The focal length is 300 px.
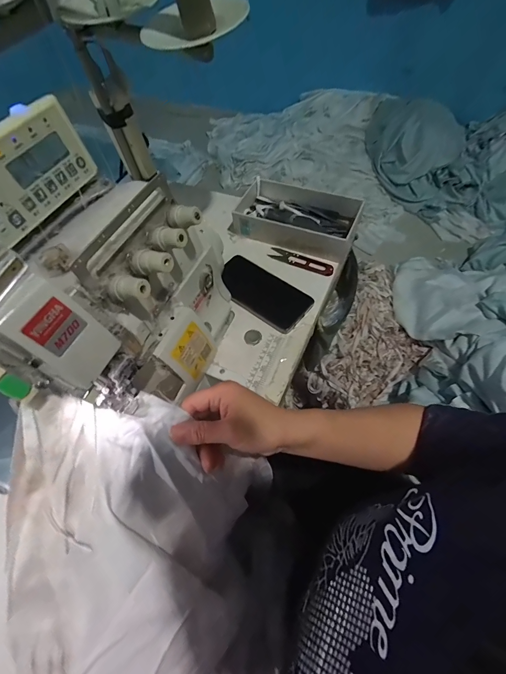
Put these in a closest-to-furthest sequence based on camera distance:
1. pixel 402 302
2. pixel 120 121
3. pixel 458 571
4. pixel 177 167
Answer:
pixel 458 571, pixel 120 121, pixel 402 302, pixel 177 167

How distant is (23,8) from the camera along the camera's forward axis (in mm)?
381

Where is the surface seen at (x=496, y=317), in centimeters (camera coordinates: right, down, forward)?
(56.6, -4.6, 70.8)

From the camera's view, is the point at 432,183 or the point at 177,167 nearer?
the point at 432,183

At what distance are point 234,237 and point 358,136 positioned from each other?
1600 mm

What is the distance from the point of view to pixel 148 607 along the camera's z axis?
0.802ft

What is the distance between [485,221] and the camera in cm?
145.3

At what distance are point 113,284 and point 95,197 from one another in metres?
0.12

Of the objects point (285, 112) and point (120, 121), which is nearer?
point (120, 121)

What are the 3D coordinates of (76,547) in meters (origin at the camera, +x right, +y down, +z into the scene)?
(-0.144, 0.172, 0.249)

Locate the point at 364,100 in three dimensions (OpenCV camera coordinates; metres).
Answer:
(0.609, -1.297, 1.667)

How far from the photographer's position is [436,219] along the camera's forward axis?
1547mm

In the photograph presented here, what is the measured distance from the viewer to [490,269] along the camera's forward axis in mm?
1328

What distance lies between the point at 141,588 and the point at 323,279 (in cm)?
44.4

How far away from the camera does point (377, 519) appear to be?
0.949 feet

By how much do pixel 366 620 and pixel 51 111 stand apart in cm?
50.8

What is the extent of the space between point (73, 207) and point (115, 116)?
35.7 cm

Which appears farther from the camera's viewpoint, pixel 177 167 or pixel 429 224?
pixel 177 167

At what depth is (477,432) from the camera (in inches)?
11.23

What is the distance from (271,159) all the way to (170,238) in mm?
1967

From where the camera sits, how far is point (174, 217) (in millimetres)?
302

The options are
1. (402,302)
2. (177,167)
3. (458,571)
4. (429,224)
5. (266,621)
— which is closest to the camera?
(458,571)

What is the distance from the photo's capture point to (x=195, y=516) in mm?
298
